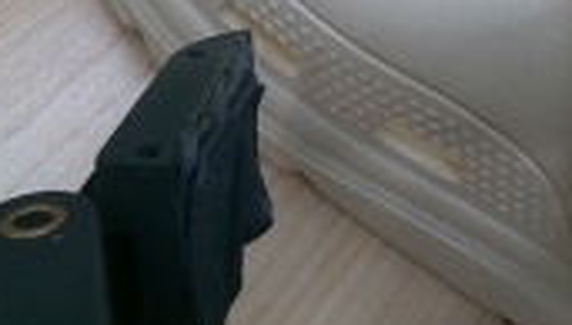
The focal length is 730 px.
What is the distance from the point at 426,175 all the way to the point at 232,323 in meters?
0.054

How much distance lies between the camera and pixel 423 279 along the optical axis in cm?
17.1

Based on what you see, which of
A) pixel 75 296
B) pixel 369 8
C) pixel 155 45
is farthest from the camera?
pixel 155 45

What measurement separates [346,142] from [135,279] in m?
0.075

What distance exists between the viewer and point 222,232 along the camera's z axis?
0.087 m

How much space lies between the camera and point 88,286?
6.4 centimetres

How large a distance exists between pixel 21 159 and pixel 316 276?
68 millimetres

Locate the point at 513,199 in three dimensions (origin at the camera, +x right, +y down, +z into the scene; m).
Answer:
(0.042, 0.007, 0.133)

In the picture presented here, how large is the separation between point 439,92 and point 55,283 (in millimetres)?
79

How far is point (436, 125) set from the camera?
0.131m

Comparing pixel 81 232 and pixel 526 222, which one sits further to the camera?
pixel 526 222

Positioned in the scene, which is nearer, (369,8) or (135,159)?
(135,159)

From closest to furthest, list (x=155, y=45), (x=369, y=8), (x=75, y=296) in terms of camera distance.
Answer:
1. (x=75, y=296)
2. (x=369, y=8)
3. (x=155, y=45)

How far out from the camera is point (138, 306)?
7.9cm

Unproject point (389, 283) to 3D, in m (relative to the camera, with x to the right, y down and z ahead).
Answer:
(0.024, 0.027, 0.169)

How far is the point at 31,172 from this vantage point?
0.525 ft

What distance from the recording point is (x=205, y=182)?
7.9 cm

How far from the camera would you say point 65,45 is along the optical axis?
0.166 m

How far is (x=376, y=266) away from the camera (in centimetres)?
16.9

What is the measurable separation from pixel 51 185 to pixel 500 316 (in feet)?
0.344

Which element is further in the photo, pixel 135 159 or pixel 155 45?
pixel 155 45

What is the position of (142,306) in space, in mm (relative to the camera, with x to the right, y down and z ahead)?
(-14, 14, 78)

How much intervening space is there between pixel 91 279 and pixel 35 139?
104mm
